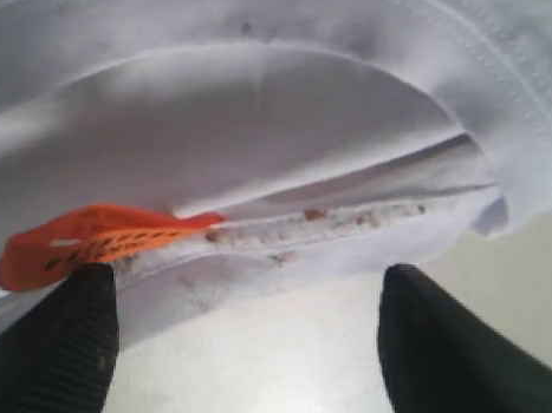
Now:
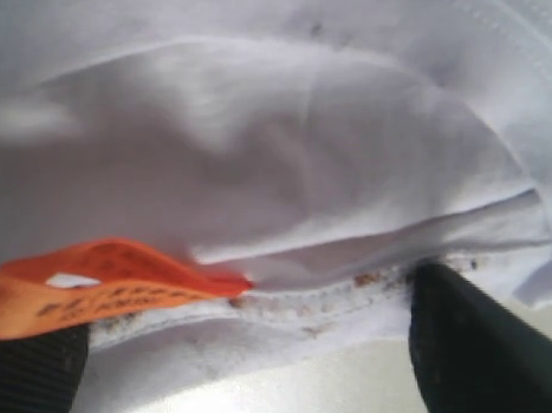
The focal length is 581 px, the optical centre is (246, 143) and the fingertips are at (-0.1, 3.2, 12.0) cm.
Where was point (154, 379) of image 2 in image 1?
[156, 316]
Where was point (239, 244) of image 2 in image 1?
[209, 197]
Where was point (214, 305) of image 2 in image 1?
[194, 242]
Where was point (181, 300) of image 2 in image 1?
[163, 239]
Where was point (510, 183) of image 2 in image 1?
[439, 130]
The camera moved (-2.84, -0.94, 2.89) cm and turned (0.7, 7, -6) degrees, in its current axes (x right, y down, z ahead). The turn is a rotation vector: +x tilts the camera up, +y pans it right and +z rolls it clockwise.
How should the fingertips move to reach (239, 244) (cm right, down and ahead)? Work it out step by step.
In image 1: (209, 197)
Lens distortion: small
Corrected for the turn = (209, 197) rotated by (-0.7, -7, 6) degrees = (131, 197)
Disparity in x = 131 - 239 = -108 px
Pixels from centre = 131 - 246 = -115 px
Depth = (focal length * move right - pixels from centre * move ahead) / disparity = (581 * (-2.84) - (-115) * 2.89) / (-108) = (-1650.04 - (-332.35)) / (-108) = -1317.69 / (-108) = 12.2 cm
Right of the camera = (x - centre x) * depth / focal length = (239 - 246) * 12.2 / 581 = -0.1 cm
Down from the camera = (y - centre y) * depth / focal length = (244 - 143) * 12.2 / 581 = 2.1 cm
Offset = (right, down, depth) - fingertips = (-0.1, 2.1, 12.2) - (-0.1, 3.2, 12.0) = (0.0, -1.1, 0.2) cm
Between the fingers? maybe
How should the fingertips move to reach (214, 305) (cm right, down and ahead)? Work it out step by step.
In image 1: (194, 242)
Lens distortion: small
Corrected for the turn = (194, 242) rotated by (-0.7, -7, 6) degrees = (110, 241)
Disparity in x = 110 - 214 = -104 px
Pixels from centre = 110 - 246 = -136 px
Depth = (focal length * move right - pixels from centre * move ahead) / disparity = (581 * (-2.84) - (-136) * 2.89) / (-104) = (-1650.04 - (-393.04)) / (-104) = -1257 / (-104) = 12.1 cm
Right of the camera = (x - centre x) * depth / focal length = (214 - 246) * 12.1 / 581 = -0.7 cm
Down from the camera = (y - centre y) * depth / focal length = (305 - 143) * 12.1 / 581 = 3.4 cm
Offset = (right, down, depth) - fingertips = (-0.7, 3.4, 12.1) - (-0.1, 3.2, 12.0) = (-0.6, 0.2, 0.1) cm
Between the fingers? yes
